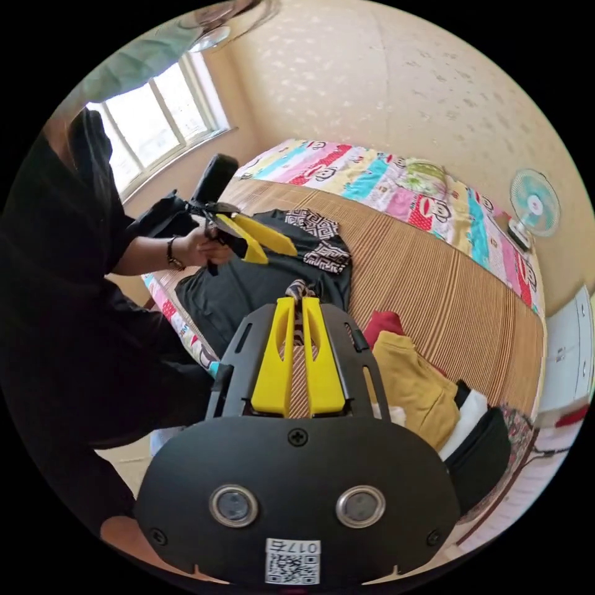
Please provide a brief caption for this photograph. Handling clothes on a bed with yellow-jawed grippers
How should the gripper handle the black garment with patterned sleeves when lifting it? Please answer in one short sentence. It should pinch the fabric gently at an edge and lift it slowly to avoid pulling or creasing it.
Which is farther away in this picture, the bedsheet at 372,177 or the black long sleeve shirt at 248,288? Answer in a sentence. In terms of distance to the camera, between the bedsheet at 372,177 and the black long sleeve shirt at 248,288 the larger belongs to the bedsheet.
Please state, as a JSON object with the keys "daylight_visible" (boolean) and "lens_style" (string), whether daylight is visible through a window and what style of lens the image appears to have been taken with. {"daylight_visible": true, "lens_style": "fisheye"}
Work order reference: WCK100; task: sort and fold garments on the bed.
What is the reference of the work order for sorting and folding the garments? The work order reference is WCK100.
